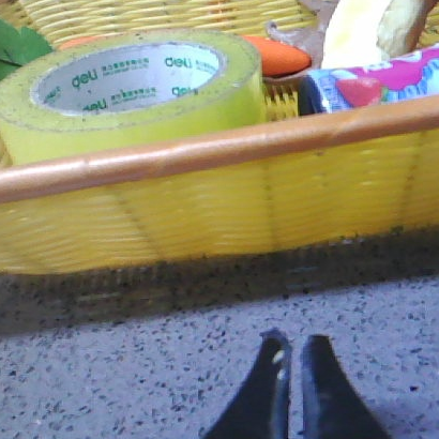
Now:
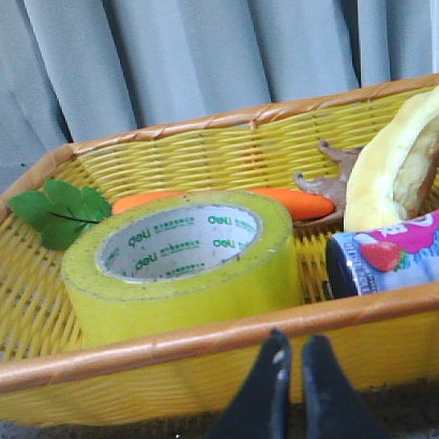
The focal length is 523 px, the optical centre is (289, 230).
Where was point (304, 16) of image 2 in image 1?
out of view
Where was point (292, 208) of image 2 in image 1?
[263, 57]
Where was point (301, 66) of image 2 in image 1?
out of view
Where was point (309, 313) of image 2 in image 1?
[274, 129]
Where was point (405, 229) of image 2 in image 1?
[389, 65]
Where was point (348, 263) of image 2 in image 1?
[323, 102]
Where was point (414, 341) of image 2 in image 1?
[393, 174]
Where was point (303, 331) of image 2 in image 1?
[266, 151]
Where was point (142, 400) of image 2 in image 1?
[85, 240]
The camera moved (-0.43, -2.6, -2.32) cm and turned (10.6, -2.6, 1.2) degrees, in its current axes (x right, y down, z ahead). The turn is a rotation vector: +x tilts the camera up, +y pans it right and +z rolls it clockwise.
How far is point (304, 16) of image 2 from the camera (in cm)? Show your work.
Same point in image 1: out of view, so can't triangulate
Depth by eye ≈ 57.3 cm
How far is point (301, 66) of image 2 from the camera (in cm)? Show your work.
Same point in image 1: out of view, so can't triangulate
Depth by eye ≈ 60.0 cm
